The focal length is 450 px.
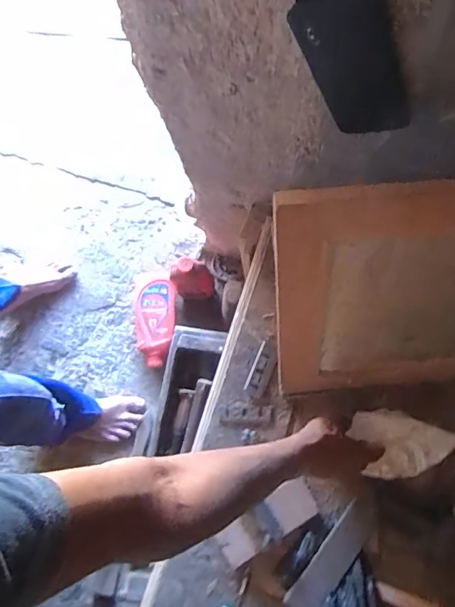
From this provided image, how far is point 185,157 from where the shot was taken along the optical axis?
30.18 inches

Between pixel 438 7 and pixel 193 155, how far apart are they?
469 millimetres

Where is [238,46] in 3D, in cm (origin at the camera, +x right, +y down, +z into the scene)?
(1.3, -28.2, 47.5)

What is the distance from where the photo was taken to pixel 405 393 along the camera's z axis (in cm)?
71.5

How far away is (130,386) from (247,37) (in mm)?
951

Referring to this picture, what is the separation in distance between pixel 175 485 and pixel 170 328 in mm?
799

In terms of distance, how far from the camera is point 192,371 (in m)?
1.051

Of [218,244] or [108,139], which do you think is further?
[108,139]

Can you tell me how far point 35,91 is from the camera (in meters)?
1.460

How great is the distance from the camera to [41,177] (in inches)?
54.38

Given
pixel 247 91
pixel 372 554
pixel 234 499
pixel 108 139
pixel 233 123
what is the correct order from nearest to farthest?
pixel 234 499
pixel 247 91
pixel 233 123
pixel 372 554
pixel 108 139

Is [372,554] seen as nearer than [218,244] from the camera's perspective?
Yes

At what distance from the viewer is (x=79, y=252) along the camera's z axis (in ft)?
4.342

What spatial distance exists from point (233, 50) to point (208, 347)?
0.652 metres

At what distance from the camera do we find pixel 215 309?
126.9 centimetres

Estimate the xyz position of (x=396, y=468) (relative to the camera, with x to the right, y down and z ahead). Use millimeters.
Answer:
(260, 250, 693)

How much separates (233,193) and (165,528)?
0.589m

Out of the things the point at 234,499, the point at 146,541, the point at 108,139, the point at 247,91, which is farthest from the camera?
the point at 108,139

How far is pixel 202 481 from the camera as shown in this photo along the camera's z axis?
430mm

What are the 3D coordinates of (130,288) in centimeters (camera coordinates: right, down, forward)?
(-26.2, -4.7, 128.6)

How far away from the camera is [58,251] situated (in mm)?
1328

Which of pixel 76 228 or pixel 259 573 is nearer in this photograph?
pixel 259 573

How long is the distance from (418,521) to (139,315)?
0.821 meters
